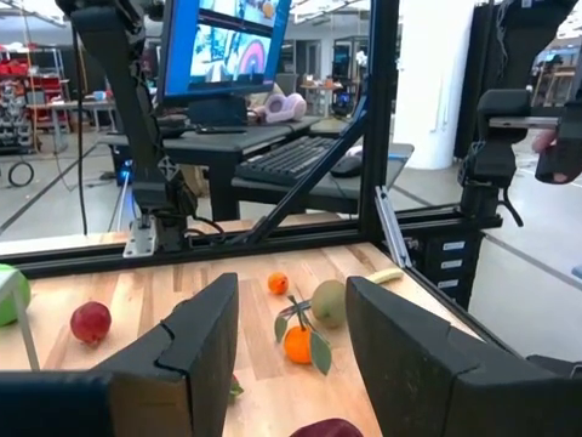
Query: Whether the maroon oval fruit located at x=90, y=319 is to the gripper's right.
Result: No.
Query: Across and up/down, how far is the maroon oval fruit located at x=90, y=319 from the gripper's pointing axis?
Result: Left by 0.212 m, then down by 0.215 m.
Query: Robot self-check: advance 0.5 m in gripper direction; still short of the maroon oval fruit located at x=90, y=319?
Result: No.
